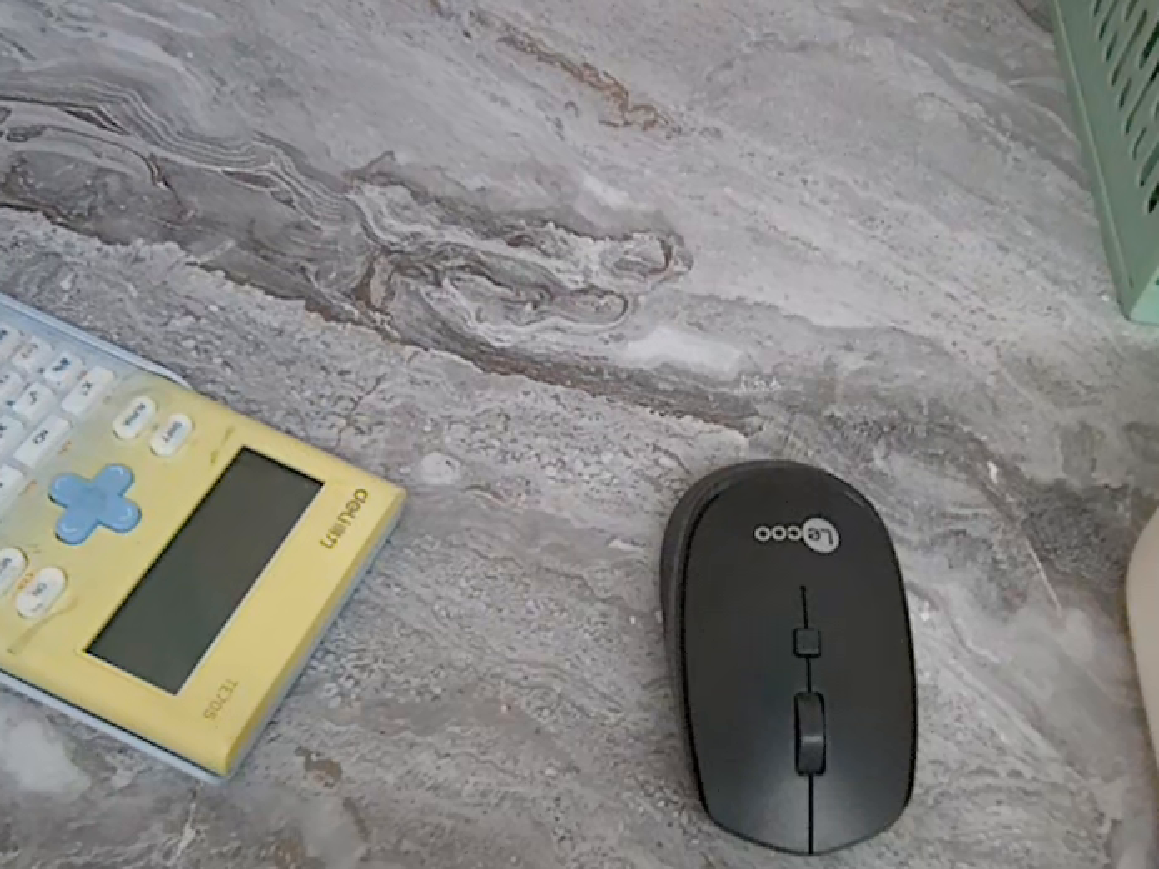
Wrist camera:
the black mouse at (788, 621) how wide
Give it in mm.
56 mm.
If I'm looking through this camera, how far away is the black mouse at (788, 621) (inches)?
10.1 in.
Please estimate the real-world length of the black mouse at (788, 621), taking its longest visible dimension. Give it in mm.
89 mm.
